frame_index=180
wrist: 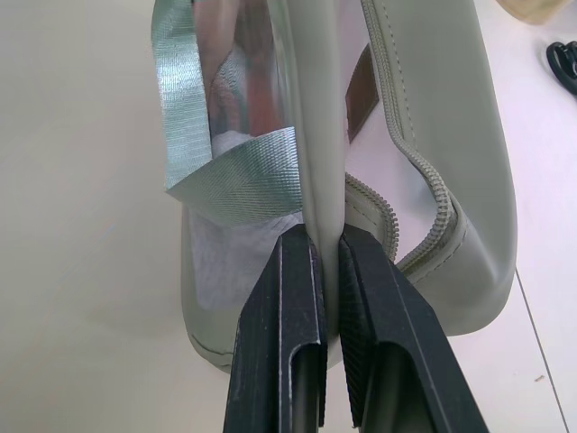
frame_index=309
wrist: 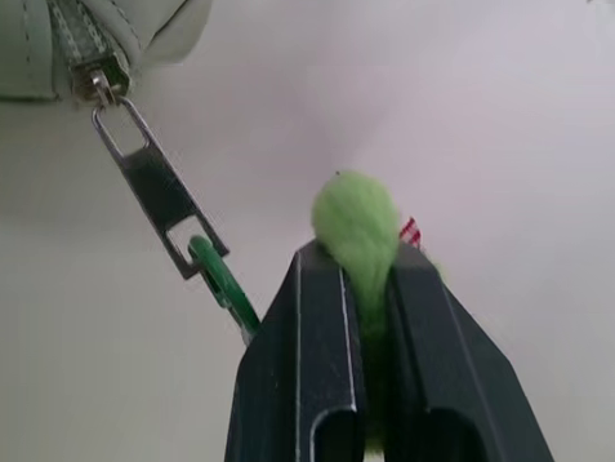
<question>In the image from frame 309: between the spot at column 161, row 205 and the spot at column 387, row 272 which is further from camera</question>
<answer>spot at column 161, row 205</answer>
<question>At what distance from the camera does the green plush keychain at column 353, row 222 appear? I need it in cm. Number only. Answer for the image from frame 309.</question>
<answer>8.1</answer>
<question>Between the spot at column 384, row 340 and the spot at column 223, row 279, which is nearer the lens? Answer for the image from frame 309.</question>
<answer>spot at column 384, row 340</answer>
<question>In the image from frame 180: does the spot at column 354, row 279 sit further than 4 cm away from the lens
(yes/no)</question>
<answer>yes</answer>
